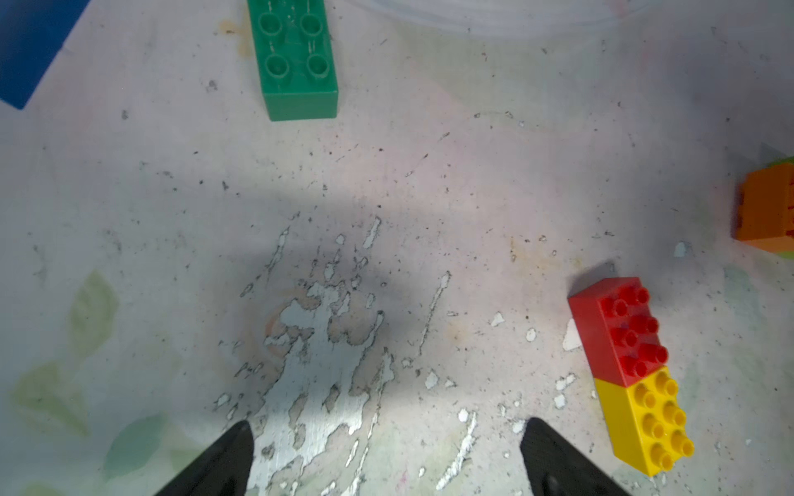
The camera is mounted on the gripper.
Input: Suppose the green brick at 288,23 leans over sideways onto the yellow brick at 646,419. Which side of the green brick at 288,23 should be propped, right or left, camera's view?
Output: right
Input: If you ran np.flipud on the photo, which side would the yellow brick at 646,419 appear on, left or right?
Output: right
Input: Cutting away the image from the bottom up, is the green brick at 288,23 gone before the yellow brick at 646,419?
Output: no
